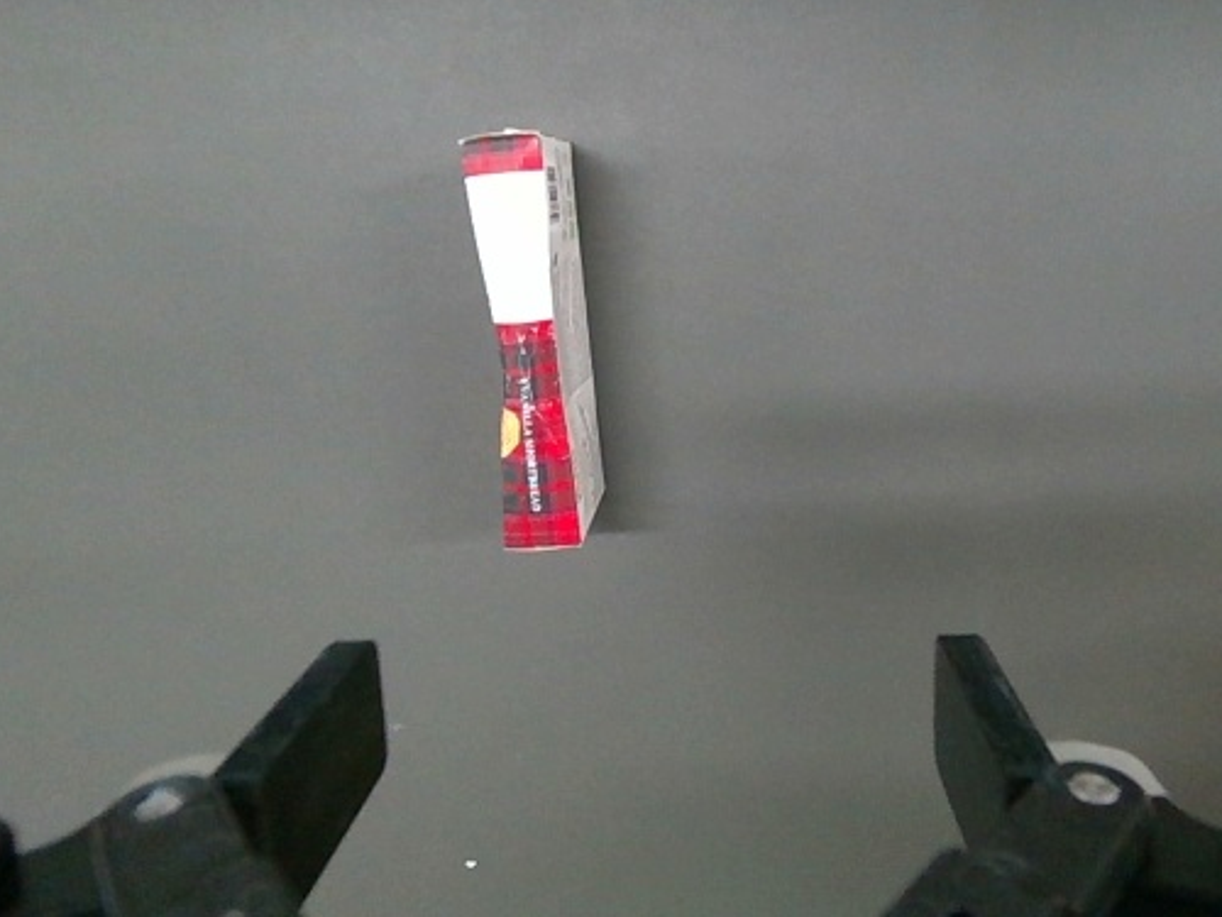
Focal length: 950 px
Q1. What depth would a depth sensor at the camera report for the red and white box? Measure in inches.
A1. 17.3

